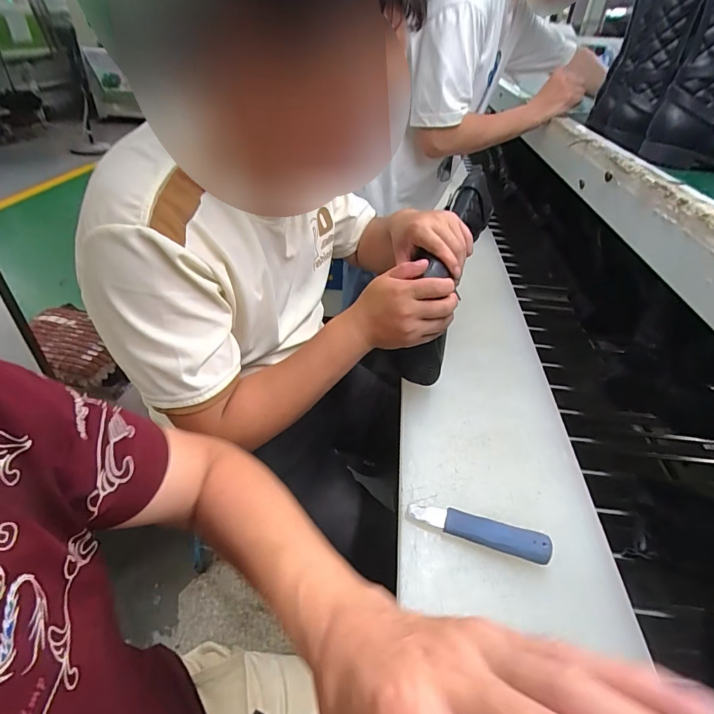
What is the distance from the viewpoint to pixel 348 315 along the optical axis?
53.5 cm

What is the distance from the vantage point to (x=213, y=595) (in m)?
1.166

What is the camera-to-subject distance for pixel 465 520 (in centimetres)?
47.7

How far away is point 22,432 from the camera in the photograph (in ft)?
0.770

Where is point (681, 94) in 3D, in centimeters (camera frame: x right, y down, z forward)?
(47.7, -38.6, 61.0)

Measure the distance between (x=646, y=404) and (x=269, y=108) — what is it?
80.6 cm

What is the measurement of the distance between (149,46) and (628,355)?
0.928 meters

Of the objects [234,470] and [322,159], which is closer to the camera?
[234,470]

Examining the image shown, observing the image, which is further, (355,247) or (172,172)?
(355,247)

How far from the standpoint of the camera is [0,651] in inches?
7.85

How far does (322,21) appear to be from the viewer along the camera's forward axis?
0.679 ft

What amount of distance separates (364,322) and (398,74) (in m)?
0.261

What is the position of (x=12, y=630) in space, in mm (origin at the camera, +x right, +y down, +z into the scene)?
(-174, 138, 210)

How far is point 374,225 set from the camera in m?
0.780

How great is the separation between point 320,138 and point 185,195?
159 mm

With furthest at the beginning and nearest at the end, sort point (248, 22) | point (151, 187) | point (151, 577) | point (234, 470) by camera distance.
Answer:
1. point (151, 577)
2. point (151, 187)
3. point (234, 470)
4. point (248, 22)

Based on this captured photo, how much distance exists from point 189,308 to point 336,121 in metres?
0.250

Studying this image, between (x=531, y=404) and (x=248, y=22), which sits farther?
(x=531, y=404)

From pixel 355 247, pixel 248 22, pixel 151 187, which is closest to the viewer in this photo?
pixel 248 22

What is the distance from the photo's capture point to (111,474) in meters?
0.291

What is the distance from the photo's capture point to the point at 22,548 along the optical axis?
0.228 meters

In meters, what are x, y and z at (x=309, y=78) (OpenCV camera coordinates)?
(-0.035, -0.208, 0.310)

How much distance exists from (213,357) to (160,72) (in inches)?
10.99
